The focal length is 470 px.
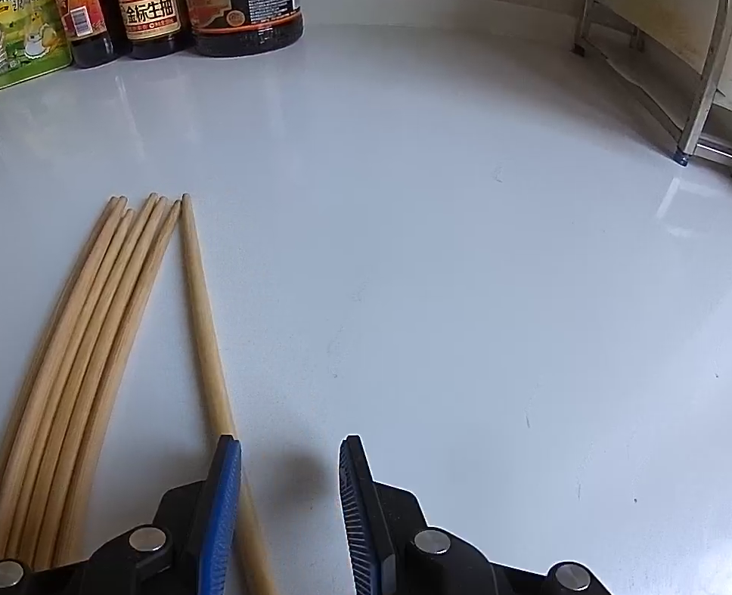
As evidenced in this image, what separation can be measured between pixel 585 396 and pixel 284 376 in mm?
107

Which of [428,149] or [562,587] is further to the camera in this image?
[428,149]

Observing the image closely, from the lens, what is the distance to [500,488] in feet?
0.42

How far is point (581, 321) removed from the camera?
0.17 m

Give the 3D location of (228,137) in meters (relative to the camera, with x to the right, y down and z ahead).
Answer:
(-0.077, -0.096, 0.254)

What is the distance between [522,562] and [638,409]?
0.07 meters

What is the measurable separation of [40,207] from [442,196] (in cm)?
21.9

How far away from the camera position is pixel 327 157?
0.24 meters

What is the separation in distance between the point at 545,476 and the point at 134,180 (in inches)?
9.38

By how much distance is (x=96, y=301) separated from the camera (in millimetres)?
164

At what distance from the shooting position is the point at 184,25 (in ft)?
1.18

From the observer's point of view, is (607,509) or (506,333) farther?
(506,333)

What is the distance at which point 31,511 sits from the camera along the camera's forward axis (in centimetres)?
10.6

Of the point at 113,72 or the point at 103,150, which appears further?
the point at 113,72

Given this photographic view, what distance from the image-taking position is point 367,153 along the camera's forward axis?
9.53 inches

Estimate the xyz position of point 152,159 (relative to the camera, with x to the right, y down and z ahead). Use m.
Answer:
(-0.120, -0.083, 0.241)

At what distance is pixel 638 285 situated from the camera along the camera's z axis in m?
0.19

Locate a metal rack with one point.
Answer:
[664,35]
